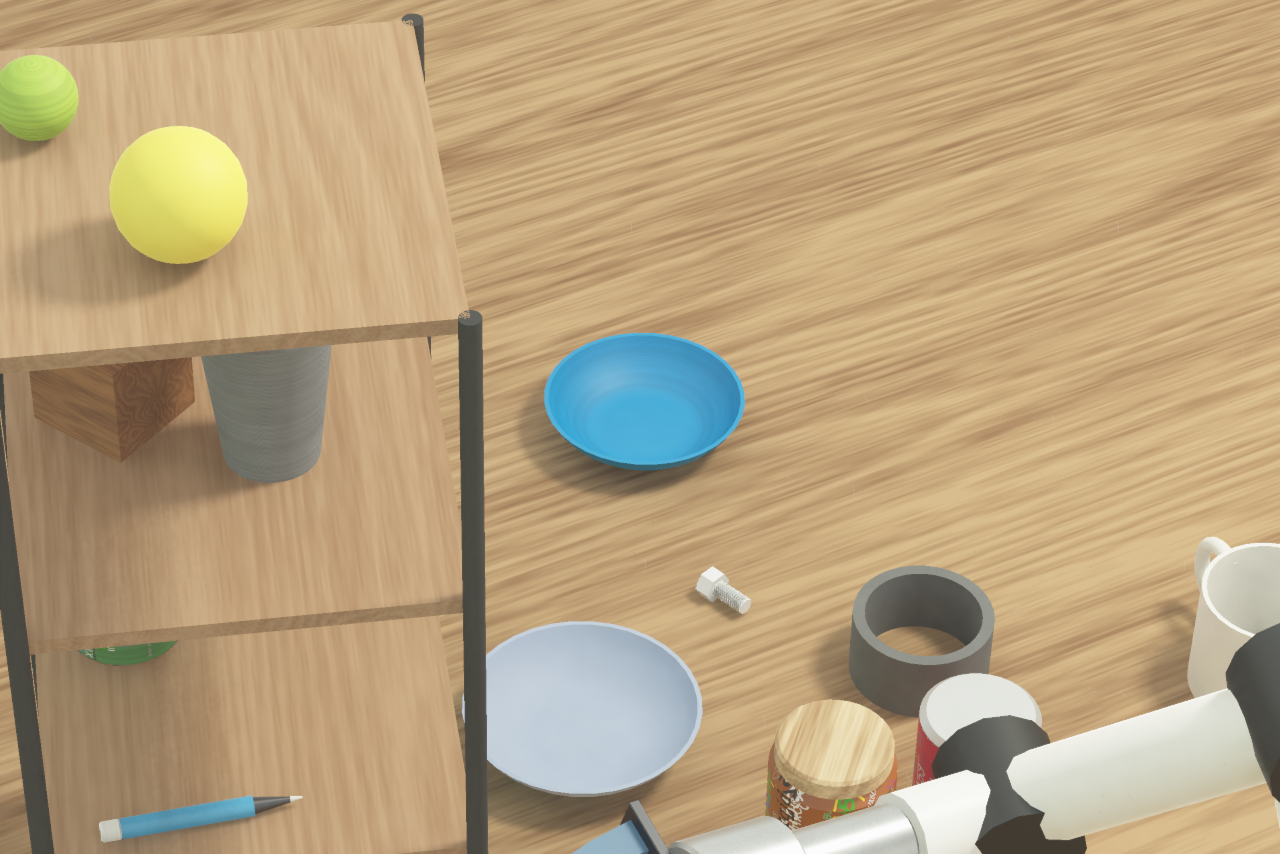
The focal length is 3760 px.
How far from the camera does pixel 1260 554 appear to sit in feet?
7.97

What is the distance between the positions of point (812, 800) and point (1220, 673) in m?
0.34

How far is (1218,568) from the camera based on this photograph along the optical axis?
242.0 cm

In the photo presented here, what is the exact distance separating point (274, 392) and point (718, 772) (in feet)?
1.79

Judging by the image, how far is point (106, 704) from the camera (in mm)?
2137

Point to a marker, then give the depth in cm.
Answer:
(189, 816), 206.0 cm

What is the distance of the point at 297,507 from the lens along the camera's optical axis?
1.99 m

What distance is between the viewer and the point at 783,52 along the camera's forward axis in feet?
9.71

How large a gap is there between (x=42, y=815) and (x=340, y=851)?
0.557ft

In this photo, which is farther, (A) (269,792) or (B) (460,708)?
(B) (460,708)

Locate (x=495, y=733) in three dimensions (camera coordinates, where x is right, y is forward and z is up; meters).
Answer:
(-0.092, 2.383, -0.194)

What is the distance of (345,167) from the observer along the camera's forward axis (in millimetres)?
1899

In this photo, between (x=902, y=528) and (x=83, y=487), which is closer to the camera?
(x=83, y=487)

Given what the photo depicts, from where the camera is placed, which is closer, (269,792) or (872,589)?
(269,792)

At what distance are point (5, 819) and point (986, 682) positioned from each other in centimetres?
61.3

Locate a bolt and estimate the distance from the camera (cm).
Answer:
(721, 590), 248.2 cm

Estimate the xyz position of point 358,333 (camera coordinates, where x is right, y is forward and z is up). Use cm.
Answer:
(-13.5, 180.8, 4.5)

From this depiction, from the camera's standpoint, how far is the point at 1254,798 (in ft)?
7.77

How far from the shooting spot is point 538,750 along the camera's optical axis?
7.817 ft
